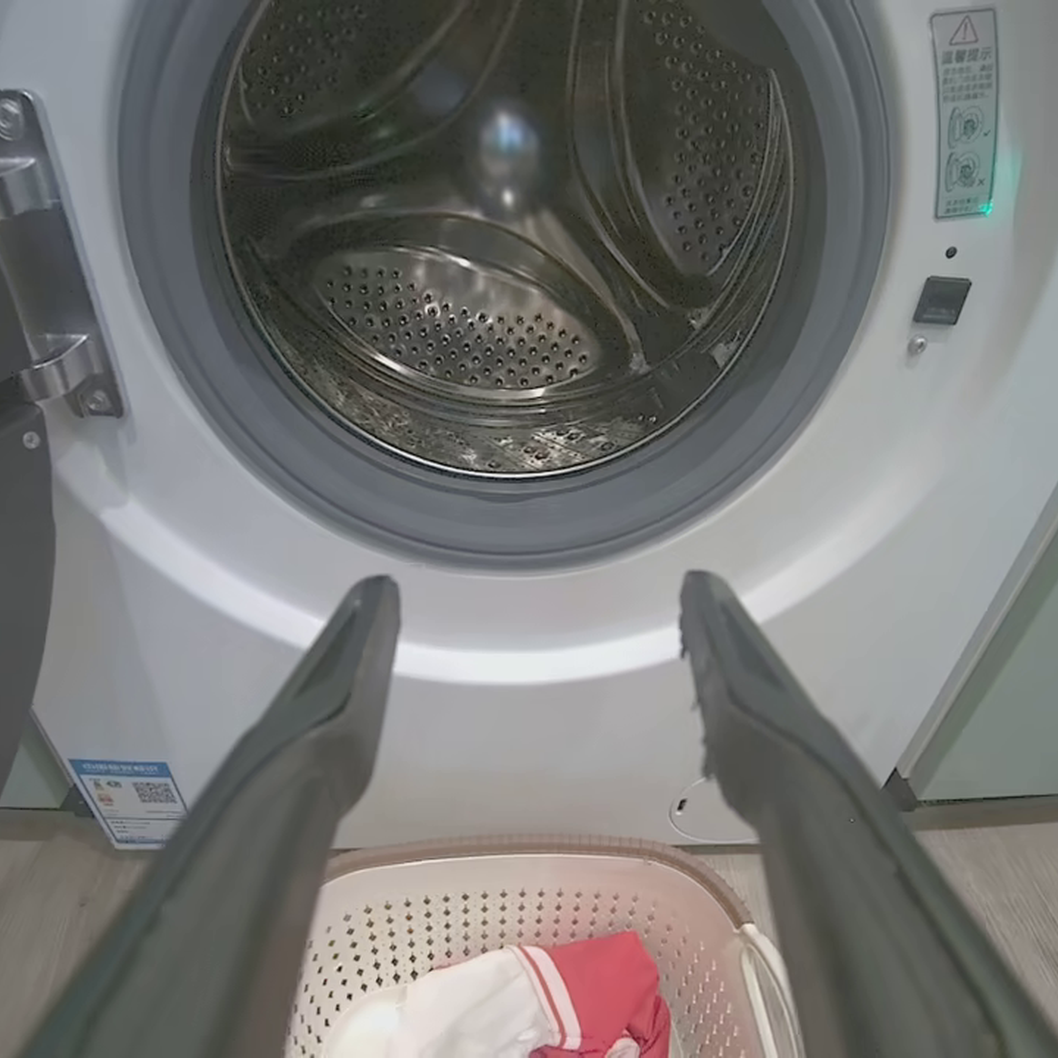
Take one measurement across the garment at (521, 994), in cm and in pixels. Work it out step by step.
Physical span: about 19.6 cm
Opposite edges: (376, 994), (659, 994)
Span in pixels = 659 - 376 = 283 px
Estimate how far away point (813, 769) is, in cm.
7.4
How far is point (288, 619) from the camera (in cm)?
43.2
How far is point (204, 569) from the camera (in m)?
0.408
